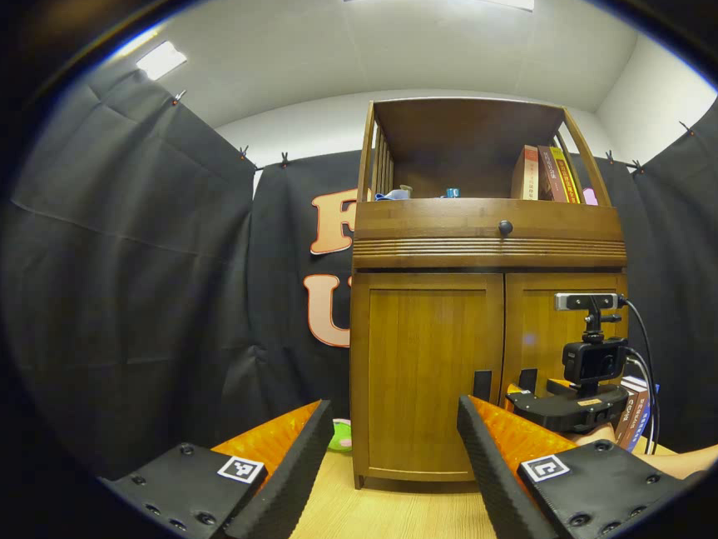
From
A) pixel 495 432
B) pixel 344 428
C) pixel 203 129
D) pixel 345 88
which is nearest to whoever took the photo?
pixel 495 432

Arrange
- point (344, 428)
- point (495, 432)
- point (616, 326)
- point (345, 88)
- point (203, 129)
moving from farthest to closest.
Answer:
point (345, 88) > point (203, 129) > point (344, 428) > point (616, 326) > point (495, 432)

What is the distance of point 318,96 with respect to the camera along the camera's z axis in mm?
1963

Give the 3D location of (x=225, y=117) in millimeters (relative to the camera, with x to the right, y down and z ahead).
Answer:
(-1495, -1847, 2143)

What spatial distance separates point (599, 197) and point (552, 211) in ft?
0.544

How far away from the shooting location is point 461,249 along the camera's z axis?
0.462 m

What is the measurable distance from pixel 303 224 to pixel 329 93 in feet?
5.769

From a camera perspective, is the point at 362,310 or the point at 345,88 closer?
the point at 362,310

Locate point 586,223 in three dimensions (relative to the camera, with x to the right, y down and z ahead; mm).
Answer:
(464, -118, 394)

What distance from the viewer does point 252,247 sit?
1.183 meters

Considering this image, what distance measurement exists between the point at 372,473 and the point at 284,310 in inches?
32.76

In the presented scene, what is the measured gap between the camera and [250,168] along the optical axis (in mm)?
1259

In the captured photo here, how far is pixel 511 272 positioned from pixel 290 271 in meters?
0.915

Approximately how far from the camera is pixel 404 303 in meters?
0.480

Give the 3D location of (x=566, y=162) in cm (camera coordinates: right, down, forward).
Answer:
(58.9, -37.3, 54.6)

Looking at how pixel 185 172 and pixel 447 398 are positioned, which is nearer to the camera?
pixel 447 398

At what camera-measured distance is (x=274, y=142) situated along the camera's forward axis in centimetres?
194.3

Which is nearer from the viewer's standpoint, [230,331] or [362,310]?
[362,310]

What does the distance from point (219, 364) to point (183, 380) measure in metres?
0.194

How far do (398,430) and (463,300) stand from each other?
0.322 m

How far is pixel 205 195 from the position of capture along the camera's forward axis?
0.906 metres

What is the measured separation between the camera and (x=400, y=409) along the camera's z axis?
0.442 meters

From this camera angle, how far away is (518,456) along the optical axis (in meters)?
0.067
